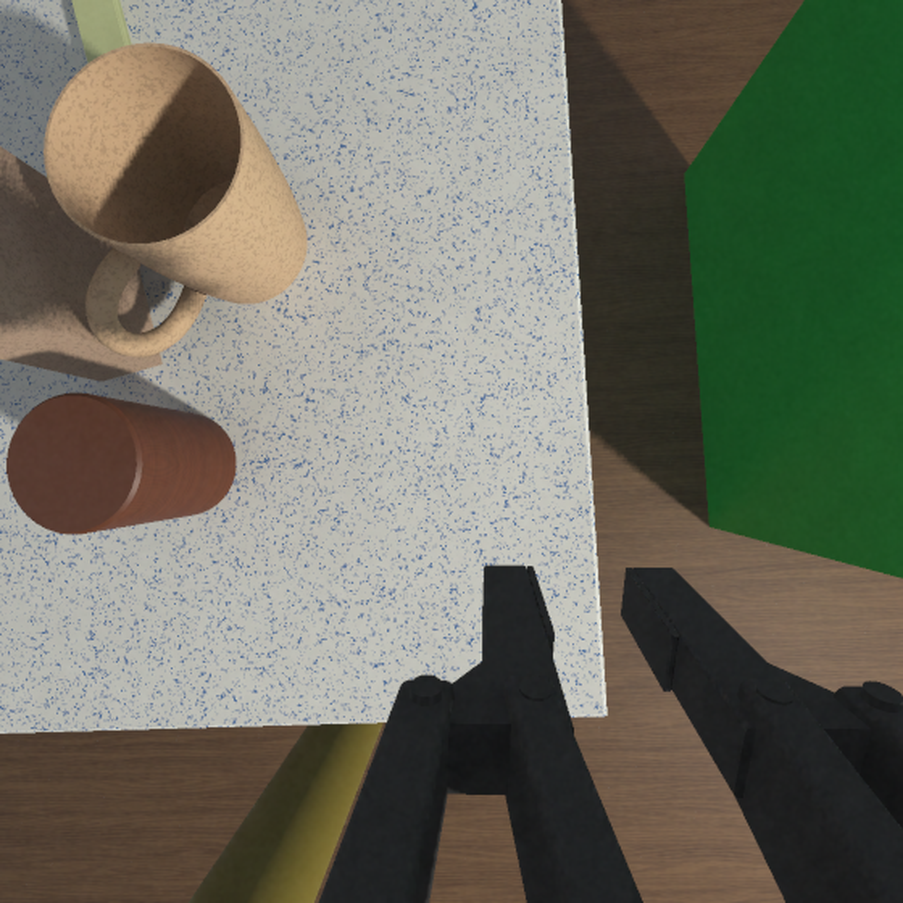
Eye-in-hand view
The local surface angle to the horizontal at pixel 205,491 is 90 degrees.
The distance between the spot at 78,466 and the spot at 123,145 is 0.130 meters.
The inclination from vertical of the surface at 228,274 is 3 degrees.
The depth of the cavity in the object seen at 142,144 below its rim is 0.074 meters.
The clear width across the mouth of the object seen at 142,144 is 0.068 meters.
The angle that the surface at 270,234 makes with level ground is 87 degrees.
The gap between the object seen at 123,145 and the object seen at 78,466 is 0.019 meters.
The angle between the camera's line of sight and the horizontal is 86 degrees.
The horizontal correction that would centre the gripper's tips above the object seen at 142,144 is 0.192 meters.
